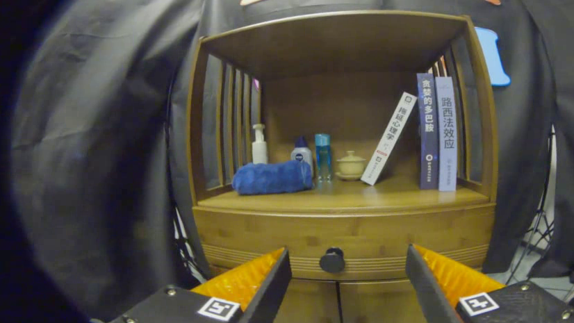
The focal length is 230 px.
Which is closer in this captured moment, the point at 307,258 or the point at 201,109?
the point at 307,258

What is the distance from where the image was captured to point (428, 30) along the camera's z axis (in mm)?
326

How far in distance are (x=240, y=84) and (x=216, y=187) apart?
32.6 cm

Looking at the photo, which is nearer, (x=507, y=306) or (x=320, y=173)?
(x=507, y=306)

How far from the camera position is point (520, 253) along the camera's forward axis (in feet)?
1.942

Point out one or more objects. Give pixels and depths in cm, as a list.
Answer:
- square black-and-white marker (219, 309): 6.9 cm
- closed drawer (344, 239): 31.1 cm

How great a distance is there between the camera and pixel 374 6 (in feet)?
2.136

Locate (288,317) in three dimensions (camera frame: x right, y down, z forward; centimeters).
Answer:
(-2.4, 35.0, 35.3)

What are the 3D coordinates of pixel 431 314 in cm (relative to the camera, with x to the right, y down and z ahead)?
(5.9, 8.4, 6.6)

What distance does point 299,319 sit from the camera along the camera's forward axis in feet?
1.138

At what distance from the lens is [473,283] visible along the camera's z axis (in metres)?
0.063

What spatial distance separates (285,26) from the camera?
0.376 metres

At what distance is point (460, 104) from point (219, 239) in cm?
56.0

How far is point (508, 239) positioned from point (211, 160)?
127.5cm

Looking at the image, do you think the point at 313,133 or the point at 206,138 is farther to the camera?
the point at 206,138

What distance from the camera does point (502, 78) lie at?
0.511 meters

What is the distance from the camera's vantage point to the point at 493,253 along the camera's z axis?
1.940 ft

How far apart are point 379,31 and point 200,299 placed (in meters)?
0.525
